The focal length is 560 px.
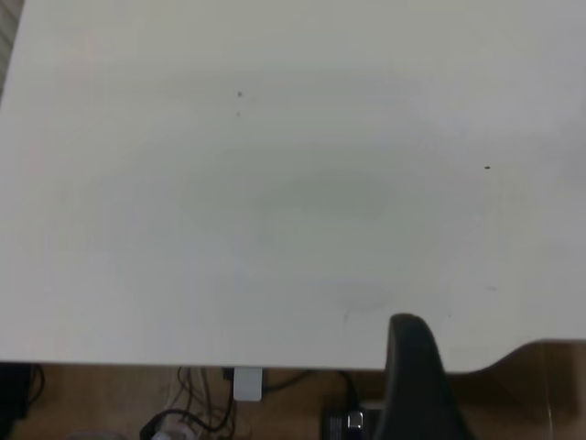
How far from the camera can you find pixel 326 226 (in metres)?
0.440

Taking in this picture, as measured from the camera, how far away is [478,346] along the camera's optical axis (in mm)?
405

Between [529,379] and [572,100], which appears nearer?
[572,100]

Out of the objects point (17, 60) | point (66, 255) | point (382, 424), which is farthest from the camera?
point (17, 60)

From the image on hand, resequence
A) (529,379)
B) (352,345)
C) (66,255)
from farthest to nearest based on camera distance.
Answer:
(529,379) > (66,255) > (352,345)

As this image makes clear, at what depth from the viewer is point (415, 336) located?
0.365 ft

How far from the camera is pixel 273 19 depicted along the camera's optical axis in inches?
19.79

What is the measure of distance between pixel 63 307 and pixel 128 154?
0.134 m

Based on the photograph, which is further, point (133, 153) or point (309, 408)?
point (309, 408)

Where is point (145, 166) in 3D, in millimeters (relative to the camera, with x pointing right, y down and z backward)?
(-128, -50, -468)

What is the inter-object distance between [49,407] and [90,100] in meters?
0.921

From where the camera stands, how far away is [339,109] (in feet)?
1.546

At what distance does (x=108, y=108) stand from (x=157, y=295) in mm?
173

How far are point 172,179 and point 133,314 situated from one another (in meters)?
0.114

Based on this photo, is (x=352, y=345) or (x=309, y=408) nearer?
(x=352, y=345)

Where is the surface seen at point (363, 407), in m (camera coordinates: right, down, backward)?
(0.126, 0.358, -1.116)

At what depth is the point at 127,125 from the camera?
48.1 cm

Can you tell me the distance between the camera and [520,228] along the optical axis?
0.429 meters

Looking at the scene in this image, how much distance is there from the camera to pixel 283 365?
0.411 m

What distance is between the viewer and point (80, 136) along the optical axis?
48.1cm

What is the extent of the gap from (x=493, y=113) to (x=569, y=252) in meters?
0.126

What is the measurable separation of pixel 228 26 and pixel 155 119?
0.109m

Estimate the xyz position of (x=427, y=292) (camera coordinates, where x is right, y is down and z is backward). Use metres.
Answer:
(0.095, 0.049, -0.419)
